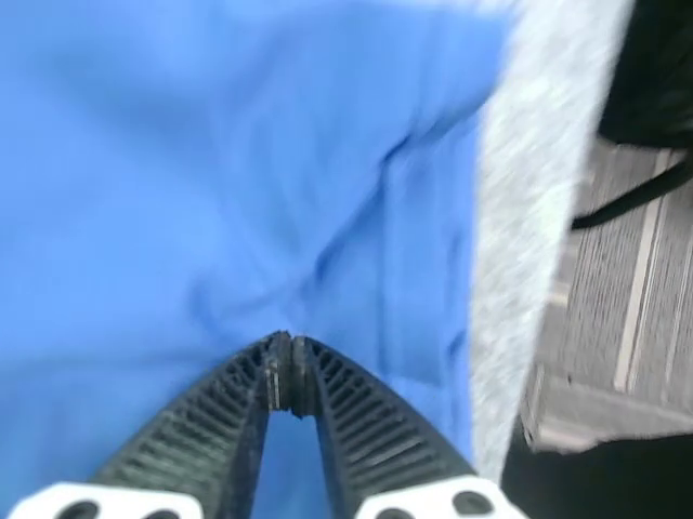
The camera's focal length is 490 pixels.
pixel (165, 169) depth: 12.9 cm.
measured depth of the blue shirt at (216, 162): 13.1 cm.
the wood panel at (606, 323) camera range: 103.4 cm.
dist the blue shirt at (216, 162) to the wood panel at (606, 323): 108.1 cm.
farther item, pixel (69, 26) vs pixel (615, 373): Pixel (615, 373).
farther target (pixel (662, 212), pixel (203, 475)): Pixel (662, 212).
